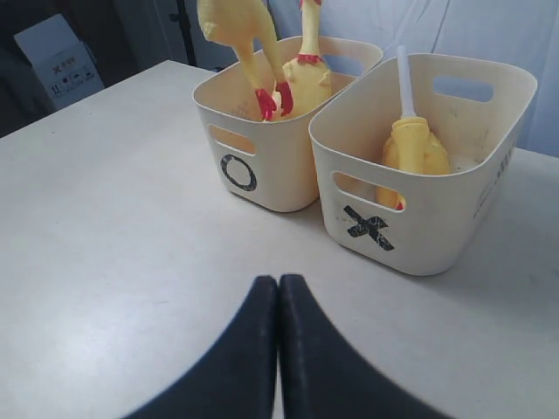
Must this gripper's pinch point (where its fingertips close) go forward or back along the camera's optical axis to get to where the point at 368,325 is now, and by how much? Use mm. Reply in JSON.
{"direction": "forward", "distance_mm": 293}

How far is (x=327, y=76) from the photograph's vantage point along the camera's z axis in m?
0.609

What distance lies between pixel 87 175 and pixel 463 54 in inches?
25.34

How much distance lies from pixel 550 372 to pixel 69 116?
2.904ft

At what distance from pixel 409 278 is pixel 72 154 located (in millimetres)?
598

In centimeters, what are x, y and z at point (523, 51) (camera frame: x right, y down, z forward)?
(36.8, -20.9, 65.2)

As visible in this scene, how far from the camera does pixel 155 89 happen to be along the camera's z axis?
93.3 cm

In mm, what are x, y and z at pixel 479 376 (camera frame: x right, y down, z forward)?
(168, 154, 362)

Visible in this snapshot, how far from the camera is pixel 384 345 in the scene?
395 mm

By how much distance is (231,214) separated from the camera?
569mm

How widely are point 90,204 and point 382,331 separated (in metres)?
0.446

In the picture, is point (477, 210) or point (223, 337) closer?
point (223, 337)

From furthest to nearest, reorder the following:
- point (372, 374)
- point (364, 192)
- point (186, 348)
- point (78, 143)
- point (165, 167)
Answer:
1. point (78, 143)
2. point (165, 167)
3. point (364, 192)
4. point (186, 348)
5. point (372, 374)

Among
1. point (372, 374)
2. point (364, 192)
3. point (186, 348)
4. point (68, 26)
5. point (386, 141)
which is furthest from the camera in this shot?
point (68, 26)

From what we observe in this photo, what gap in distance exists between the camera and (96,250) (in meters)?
0.548

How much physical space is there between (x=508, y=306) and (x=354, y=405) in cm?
41.3

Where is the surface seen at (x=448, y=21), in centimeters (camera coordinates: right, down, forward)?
(27.7, -27.6, 70.6)

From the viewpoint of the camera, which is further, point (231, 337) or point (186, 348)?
point (186, 348)

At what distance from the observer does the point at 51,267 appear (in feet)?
1.753

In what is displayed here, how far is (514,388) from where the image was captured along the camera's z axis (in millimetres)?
351

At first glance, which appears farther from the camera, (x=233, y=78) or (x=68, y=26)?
(x=68, y=26)

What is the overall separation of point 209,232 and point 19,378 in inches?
9.57

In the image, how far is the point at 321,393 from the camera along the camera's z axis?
2.55 inches

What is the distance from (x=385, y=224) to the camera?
0.418 meters

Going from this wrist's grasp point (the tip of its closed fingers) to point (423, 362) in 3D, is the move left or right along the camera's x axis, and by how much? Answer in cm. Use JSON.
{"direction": "right", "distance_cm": 12.7}

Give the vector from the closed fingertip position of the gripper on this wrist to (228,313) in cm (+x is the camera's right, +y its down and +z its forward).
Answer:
(-5.1, 9.5, 32.5)

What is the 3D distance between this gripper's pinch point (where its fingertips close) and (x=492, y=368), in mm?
327
